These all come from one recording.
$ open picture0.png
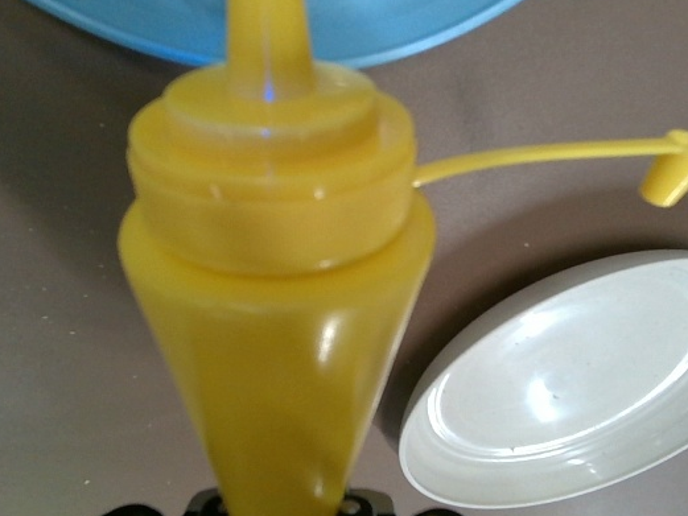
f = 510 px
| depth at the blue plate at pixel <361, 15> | 5 inches |
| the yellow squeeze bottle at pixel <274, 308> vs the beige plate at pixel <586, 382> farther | the beige plate |
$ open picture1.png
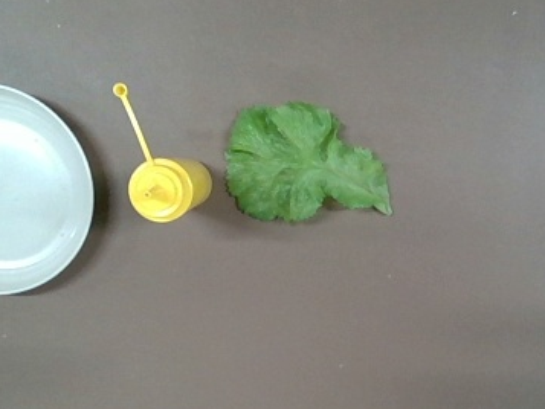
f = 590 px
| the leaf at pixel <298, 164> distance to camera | 23 inches |
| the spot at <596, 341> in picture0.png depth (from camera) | 10 inches |
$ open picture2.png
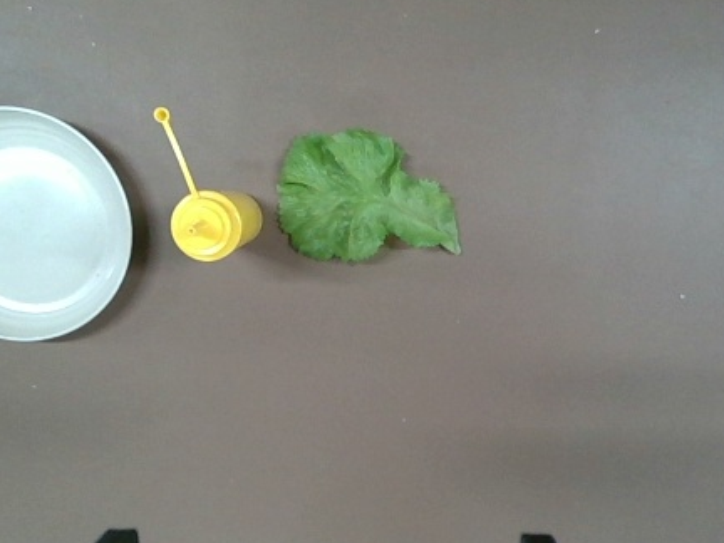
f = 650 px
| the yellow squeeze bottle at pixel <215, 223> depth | 17 inches |
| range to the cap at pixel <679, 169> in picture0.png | 8 inches |
